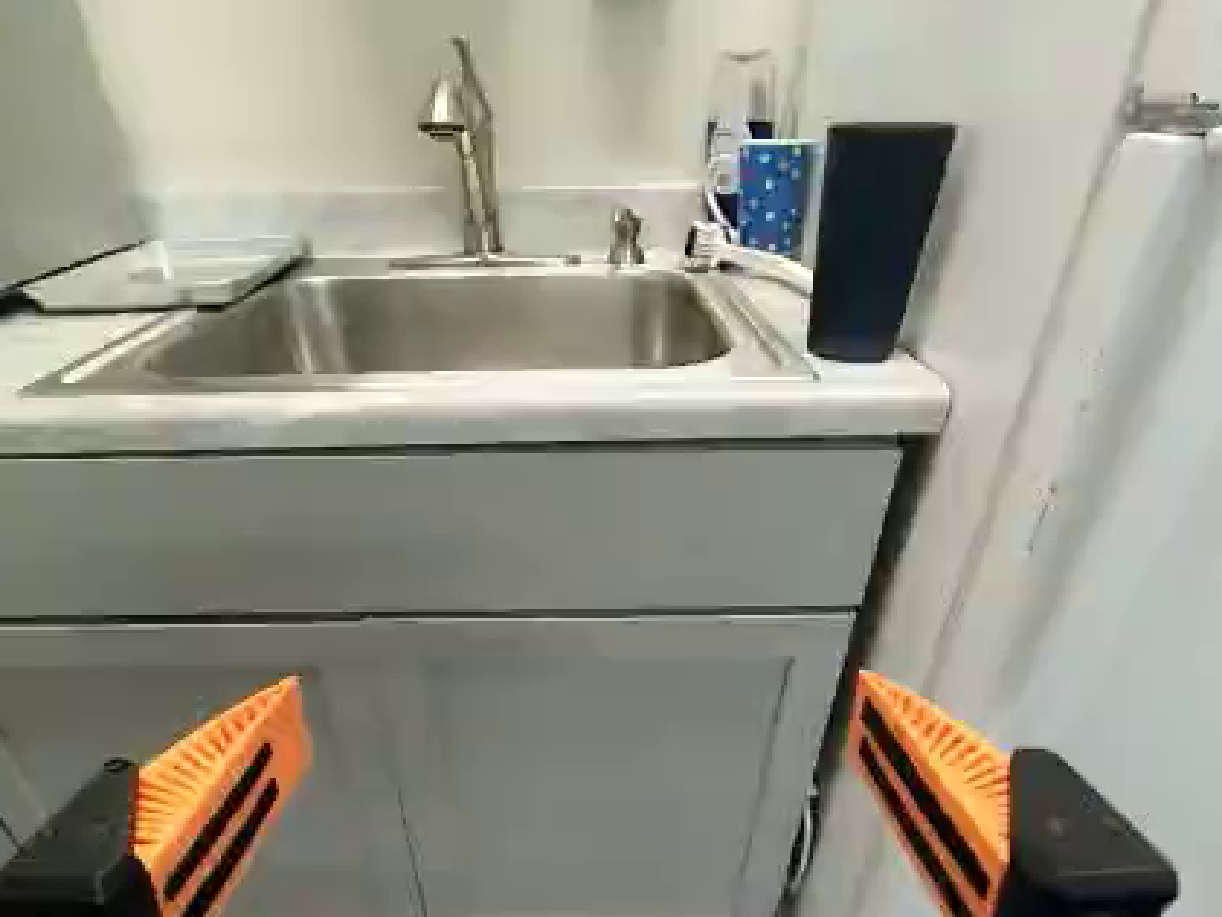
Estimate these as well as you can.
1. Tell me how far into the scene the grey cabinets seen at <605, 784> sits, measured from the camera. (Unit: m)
Close to 0.729 m.
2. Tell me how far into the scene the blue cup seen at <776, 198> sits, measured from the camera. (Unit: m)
Close to 0.821 m.
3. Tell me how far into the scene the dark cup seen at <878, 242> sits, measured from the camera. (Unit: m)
Close to 0.514 m.
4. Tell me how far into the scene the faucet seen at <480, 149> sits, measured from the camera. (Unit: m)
Close to 0.838 m.
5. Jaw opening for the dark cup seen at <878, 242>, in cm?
Maybe 7.8 cm.
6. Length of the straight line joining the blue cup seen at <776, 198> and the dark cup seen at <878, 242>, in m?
About 0.358 m.
